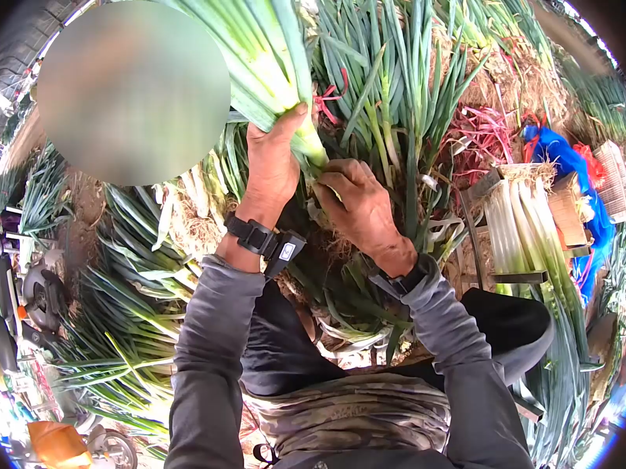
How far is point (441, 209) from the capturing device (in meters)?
0.764

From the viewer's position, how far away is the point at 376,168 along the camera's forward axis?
75.7cm

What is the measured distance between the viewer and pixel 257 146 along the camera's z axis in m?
0.271

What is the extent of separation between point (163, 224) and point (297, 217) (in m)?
0.453

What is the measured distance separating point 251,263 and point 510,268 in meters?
0.621

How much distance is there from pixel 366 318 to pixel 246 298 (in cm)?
52.4

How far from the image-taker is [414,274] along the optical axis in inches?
12.08

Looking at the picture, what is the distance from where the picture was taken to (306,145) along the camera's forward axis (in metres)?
0.315

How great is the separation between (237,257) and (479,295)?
75.8 cm

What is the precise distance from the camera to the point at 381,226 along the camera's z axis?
31.4 centimetres

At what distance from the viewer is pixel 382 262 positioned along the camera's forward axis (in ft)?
1.062

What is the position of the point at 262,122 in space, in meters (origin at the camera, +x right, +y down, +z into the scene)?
(-0.058, -0.131, 0.256)

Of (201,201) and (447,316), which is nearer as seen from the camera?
(447,316)

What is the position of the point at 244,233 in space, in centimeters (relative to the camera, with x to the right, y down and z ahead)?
(-8.3, -0.2, 28.5)

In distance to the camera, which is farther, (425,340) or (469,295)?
(469,295)

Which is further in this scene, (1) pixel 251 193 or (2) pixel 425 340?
(2) pixel 425 340

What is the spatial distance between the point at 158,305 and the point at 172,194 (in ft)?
1.610

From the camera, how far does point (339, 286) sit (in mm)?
727

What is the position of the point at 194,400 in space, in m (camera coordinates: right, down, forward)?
(-0.133, 0.187, 0.199)

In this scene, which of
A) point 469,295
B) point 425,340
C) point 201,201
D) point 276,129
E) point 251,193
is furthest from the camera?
point 469,295

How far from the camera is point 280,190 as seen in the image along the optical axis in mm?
298

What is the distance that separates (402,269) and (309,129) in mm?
229

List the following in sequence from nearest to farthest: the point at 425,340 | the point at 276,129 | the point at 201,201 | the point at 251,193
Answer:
1. the point at 276,129
2. the point at 251,193
3. the point at 425,340
4. the point at 201,201
